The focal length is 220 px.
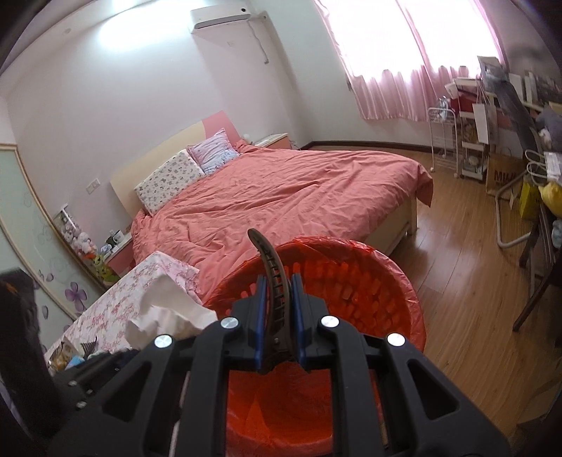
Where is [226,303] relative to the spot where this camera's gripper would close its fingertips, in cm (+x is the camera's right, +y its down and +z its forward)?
(-8.0, 7.3, 17.4)

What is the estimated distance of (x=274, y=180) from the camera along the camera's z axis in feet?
4.208

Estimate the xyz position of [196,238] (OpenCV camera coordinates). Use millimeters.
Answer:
(-434, 47, 1070)

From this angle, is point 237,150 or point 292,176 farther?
point 237,150

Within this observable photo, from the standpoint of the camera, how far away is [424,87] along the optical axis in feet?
4.274

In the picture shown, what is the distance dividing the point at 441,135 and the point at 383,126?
2.419 ft

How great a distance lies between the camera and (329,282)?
1.101 ft

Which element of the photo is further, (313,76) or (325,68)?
(313,76)

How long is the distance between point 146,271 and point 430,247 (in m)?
1.316

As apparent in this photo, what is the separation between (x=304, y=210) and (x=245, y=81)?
2.394m

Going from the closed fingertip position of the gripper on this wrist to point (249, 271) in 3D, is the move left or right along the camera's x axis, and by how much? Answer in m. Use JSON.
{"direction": "left", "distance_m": 0.047}

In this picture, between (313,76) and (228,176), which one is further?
(313,76)

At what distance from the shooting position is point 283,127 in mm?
2802

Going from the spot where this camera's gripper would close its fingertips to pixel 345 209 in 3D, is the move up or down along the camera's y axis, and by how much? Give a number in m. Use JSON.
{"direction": "up", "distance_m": 0.111}

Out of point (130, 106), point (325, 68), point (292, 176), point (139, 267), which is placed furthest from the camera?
point (325, 68)

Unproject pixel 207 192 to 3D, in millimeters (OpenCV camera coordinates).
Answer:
(-574, -295, 1642)

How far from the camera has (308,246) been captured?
30.6 centimetres

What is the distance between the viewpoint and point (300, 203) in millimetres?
908

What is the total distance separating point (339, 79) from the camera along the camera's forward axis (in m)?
2.059

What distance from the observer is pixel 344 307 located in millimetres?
358

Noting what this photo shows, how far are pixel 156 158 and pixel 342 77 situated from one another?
229.7 cm

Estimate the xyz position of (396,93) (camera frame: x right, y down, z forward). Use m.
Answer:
(1.185, -1.375, 1.624)

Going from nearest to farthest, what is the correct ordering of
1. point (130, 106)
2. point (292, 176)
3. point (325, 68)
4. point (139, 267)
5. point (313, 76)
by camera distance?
point (139, 267), point (292, 176), point (130, 106), point (325, 68), point (313, 76)

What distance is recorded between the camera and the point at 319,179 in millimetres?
1049

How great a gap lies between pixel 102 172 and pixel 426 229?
9.604 feet

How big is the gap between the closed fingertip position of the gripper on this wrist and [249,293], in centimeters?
21.6

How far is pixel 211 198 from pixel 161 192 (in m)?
0.753
